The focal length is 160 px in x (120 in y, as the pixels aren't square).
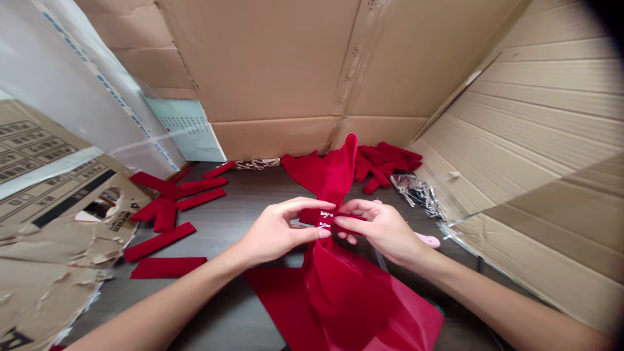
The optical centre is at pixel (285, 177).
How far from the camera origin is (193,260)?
0.822 feet

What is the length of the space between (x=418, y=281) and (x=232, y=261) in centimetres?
27.2

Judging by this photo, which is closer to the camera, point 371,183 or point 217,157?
point 371,183

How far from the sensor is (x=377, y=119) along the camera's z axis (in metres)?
0.46

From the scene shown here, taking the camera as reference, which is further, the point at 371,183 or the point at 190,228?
the point at 371,183

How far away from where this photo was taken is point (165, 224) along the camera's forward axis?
0.29 meters

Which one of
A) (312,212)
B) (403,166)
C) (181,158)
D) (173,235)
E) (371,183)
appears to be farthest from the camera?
(181,158)

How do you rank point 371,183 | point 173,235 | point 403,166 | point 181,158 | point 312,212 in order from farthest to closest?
point 181,158 > point 403,166 > point 371,183 > point 173,235 > point 312,212

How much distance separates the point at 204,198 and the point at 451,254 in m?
0.49

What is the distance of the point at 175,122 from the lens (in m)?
0.42

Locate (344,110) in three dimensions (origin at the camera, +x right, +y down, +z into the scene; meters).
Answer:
(0.161, -0.242, 0.426)

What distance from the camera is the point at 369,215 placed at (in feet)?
0.76

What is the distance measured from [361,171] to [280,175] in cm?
23.3

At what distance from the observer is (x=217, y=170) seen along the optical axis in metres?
0.47

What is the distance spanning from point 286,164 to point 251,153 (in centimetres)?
12.3

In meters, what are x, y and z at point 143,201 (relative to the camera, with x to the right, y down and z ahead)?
(-0.302, 0.066, 0.337)

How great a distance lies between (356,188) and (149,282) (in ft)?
1.48

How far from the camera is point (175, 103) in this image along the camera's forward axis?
0.37 m

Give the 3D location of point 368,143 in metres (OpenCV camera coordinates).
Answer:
(0.276, -0.148, 0.517)

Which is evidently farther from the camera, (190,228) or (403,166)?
(403,166)

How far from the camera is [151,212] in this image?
30.2cm

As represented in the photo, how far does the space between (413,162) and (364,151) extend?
13.6 cm

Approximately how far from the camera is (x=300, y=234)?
0.614 ft
